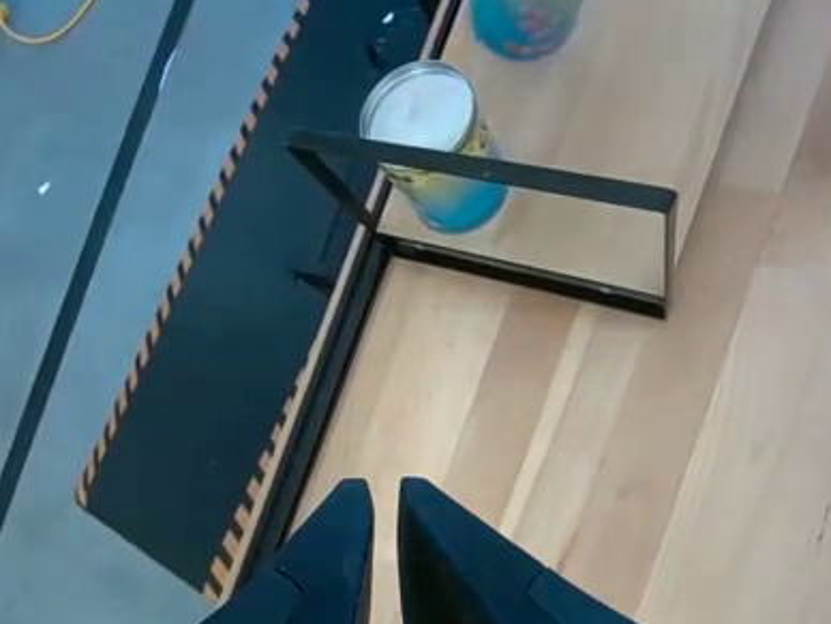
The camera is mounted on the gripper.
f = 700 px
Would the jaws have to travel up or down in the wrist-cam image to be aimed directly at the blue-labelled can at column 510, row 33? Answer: up
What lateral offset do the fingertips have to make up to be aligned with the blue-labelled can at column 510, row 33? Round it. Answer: right: 10 cm
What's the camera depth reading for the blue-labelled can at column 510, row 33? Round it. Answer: about 41 cm
